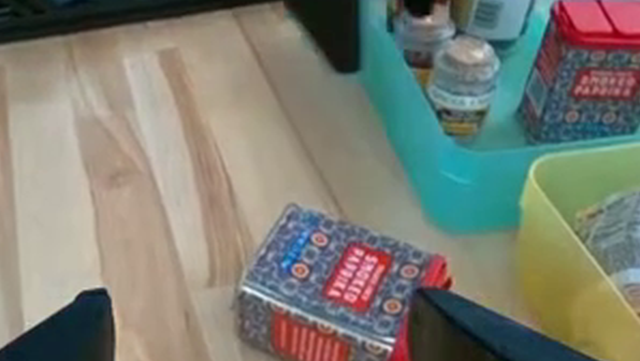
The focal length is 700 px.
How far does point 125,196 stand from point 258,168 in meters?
0.09

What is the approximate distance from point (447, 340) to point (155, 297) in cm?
27.6

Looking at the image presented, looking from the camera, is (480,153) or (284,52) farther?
(284,52)

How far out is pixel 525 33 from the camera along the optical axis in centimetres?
57.2

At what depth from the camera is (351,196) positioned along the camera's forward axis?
42.8 cm

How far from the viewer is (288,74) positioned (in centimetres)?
51.9

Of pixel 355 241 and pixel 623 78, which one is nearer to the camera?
pixel 355 241

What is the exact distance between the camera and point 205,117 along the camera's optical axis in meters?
0.47

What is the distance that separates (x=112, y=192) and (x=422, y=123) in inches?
7.33

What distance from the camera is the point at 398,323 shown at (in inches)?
12.05

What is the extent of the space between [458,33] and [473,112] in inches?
3.96

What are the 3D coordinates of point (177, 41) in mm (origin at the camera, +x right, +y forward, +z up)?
(-113, 541, 109)

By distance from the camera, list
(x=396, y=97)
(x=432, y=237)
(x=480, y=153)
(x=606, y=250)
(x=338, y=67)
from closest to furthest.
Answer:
(x=338, y=67), (x=606, y=250), (x=480, y=153), (x=432, y=237), (x=396, y=97)

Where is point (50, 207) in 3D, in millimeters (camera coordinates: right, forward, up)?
(-162, 401, -16)

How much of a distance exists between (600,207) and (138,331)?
9.21 inches

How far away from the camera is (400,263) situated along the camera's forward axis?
0.33 meters

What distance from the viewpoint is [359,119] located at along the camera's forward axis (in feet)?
1.59

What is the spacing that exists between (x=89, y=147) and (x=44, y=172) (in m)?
0.04

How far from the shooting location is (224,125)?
0.47m

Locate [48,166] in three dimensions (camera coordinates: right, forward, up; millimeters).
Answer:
(-173, 426, 9)

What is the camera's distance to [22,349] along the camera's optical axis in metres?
0.08

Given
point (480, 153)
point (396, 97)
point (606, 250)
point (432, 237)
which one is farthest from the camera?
point (396, 97)

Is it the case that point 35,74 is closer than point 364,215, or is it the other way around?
point 364,215
